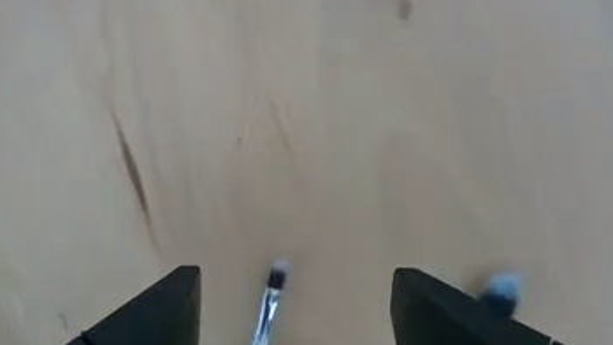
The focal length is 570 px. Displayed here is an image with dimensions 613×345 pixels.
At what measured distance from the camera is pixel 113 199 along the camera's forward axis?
159 mm

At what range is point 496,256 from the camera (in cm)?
16.6

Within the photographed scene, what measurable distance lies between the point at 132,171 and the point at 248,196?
0.034 metres

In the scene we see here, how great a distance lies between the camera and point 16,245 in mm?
157

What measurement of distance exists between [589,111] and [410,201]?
0.055 m

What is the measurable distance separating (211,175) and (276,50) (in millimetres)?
39

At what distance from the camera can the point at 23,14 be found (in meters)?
0.155

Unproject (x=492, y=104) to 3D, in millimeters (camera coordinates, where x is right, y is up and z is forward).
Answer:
(51, 19, 164)

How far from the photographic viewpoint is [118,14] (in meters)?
0.157

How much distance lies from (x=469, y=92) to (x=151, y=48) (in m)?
0.089

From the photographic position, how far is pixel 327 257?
0.535ft

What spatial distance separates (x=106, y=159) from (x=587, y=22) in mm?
139

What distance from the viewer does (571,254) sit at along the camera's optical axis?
167 millimetres

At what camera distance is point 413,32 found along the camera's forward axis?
0.162 m

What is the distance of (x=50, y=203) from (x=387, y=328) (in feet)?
0.341

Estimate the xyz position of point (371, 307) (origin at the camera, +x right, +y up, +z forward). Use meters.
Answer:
(0.018, -0.039, 0.165)

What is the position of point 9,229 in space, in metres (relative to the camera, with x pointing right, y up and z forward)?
(-0.087, -0.017, 0.157)

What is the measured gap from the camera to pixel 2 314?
0.518ft
